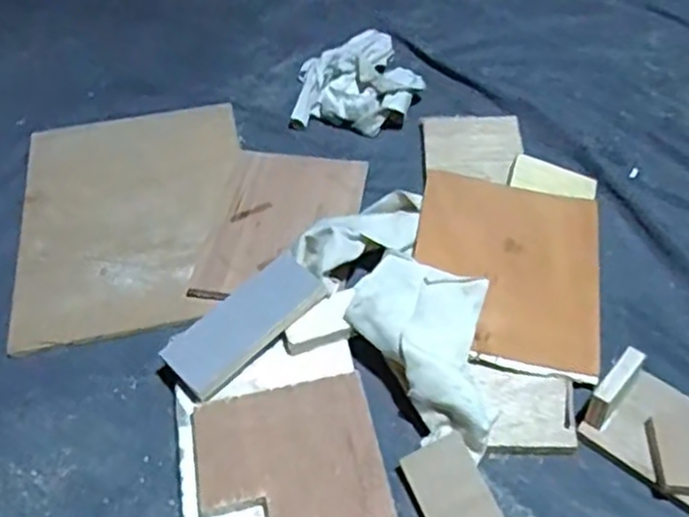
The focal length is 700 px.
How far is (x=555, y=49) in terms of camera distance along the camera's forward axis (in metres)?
0.933

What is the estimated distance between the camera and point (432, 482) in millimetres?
546

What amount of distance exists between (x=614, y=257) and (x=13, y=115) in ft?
2.387

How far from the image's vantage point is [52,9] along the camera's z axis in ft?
3.526

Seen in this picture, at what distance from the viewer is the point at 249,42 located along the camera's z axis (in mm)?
980

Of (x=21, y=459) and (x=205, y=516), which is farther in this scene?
(x=21, y=459)

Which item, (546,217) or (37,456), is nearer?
(37,456)

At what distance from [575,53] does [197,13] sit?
546 millimetres

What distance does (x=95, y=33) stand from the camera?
102.4cm

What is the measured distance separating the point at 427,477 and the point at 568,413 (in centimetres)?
13.3

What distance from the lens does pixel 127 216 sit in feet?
2.473

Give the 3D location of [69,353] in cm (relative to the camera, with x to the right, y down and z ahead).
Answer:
(-25.6, 8.9, 65.6)

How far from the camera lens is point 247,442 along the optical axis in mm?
550

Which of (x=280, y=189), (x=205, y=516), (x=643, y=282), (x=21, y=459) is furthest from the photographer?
(x=280, y=189)

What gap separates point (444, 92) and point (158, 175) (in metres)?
0.356

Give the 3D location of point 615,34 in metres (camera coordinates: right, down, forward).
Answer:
(0.362, -0.301, 0.943)

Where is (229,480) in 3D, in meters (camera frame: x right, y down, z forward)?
(-0.086, 0.167, 0.531)

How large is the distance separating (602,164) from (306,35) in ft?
1.446

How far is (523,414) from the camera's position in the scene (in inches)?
23.00

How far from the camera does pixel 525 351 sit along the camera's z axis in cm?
61.4

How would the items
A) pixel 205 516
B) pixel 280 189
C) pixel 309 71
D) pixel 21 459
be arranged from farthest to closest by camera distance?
pixel 309 71
pixel 280 189
pixel 21 459
pixel 205 516

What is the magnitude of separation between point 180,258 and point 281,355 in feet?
0.555

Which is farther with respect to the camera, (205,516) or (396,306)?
(396,306)
